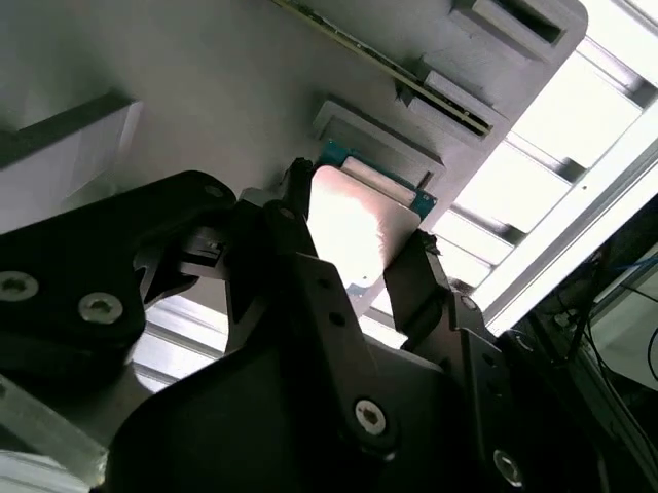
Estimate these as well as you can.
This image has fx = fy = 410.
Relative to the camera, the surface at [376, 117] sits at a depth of 17.1 centimetres.
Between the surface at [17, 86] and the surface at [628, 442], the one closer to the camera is the surface at [17, 86].
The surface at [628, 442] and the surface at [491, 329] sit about 95.8 centimetres from each other.
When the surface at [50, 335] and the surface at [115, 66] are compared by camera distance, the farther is the surface at [115, 66].
